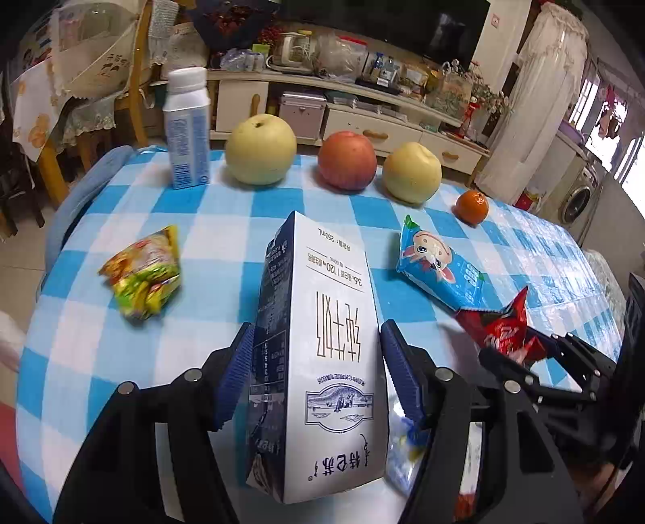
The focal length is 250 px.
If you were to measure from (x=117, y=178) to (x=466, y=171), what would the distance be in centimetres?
183.1

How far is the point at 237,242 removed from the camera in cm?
21.1

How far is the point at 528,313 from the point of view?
228 millimetres

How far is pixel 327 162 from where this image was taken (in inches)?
10.70

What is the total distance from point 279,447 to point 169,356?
0.365 ft

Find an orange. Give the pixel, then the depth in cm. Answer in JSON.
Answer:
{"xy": [472, 206], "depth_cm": 30.1}

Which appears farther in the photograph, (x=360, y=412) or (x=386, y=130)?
(x=386, y=130)

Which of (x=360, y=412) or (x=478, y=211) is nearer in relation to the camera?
(x=360, y=412)

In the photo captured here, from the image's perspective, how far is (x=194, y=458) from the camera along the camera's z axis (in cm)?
3.9

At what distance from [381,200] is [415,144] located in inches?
3.51

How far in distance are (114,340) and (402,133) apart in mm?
1442

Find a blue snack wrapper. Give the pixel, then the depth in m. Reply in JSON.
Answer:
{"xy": [440, 266], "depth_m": 0.205}

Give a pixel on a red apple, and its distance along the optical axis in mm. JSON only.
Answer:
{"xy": [347, 160], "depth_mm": 258}

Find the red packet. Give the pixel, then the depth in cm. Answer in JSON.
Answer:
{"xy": [506, 331], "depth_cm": 13.9}

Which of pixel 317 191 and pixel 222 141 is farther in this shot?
pixel 222 141

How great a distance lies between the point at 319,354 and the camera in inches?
3.59

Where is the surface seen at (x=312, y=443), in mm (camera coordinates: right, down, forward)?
(-2, 62, 69)

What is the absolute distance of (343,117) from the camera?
109.0 centimetres

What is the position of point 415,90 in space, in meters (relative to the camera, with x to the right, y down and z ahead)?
(0.577, -1.038, 1.131)

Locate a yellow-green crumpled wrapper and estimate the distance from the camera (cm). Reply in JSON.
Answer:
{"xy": [143, 278], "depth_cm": 13.2}

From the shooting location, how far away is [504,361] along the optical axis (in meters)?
0.123

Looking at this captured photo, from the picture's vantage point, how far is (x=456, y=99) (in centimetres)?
104.7

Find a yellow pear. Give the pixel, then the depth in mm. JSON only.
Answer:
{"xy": [260, 149], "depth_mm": 230}
